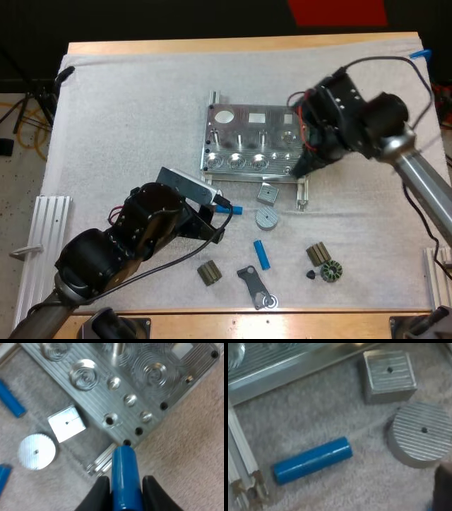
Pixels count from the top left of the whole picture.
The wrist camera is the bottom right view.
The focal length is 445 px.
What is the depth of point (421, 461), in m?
0.35
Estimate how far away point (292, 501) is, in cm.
35.9
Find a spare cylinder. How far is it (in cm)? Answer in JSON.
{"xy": [312, 459], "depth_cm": 36.0}
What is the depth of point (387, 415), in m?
0.39
